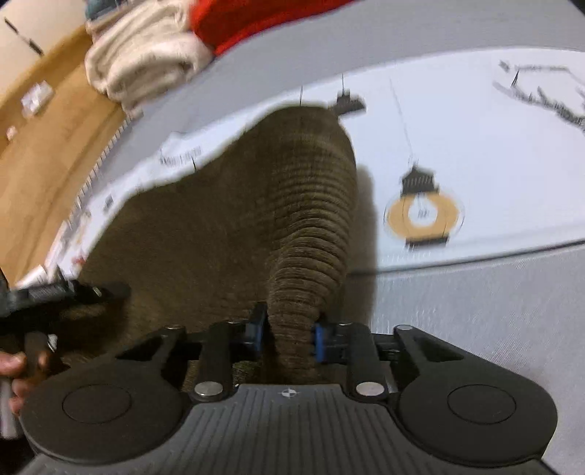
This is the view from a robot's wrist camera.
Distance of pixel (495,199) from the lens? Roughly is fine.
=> 16 centimeters
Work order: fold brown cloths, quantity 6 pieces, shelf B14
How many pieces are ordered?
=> 6 pieces
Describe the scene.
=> A black gripper is holding up a dark brown cloth over a white and grey patterned surface. Cream and red fabrics lie in the background, near a wooden edge on the left.
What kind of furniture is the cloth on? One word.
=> Table
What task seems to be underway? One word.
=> Folding
